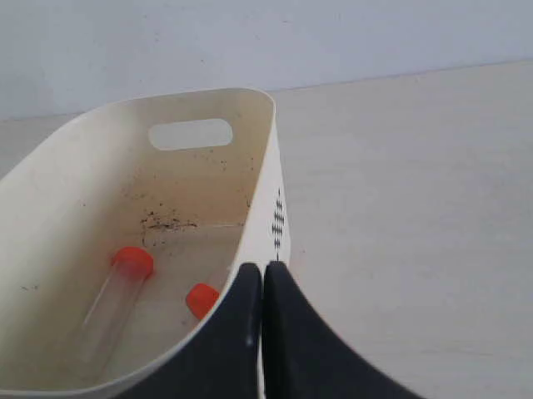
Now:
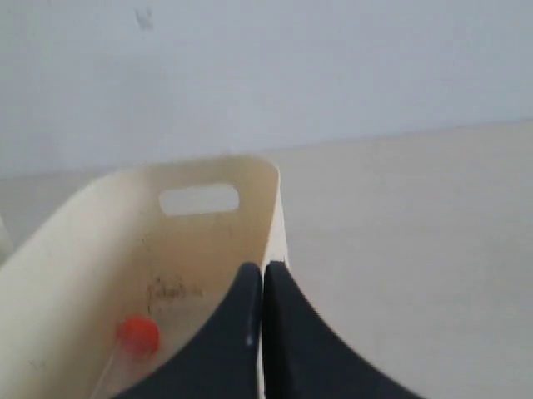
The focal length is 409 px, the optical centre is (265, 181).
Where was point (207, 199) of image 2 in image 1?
[202, 136]
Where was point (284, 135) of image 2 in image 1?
[282, 71]
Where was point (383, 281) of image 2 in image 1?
[378, 215]
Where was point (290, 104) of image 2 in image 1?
[289, 36]
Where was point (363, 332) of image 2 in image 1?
[356, 262]
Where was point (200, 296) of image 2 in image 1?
[194, 228]
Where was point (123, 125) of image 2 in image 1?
[113, 57]
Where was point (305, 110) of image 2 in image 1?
[304, 43]
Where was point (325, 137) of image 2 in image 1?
[324, 73]
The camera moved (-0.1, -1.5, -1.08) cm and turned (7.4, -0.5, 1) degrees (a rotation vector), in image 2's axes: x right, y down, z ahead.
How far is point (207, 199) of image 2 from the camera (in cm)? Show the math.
Same point in image 1: (202, 136)
Lens distortion: small
Without the rotation = (202, 136) rotated by (-7.4, 0.5, -1) degrees = (206, 190)
Disparity in y = 190 - 199 = -9 px, too small to triangulate
Depth by eye ~ 61.3 cm
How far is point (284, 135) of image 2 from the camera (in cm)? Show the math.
Same point in image 1: (282, 71)
Lens distortion: small
Without the rotation = (282, 71) rotated by (-7.4, 0.5, -1) degrees = (284, 126)
Disparity in y = 126 - 135 = -9 px, too small to triangulate
Depth by eye ~ 68.4 cm
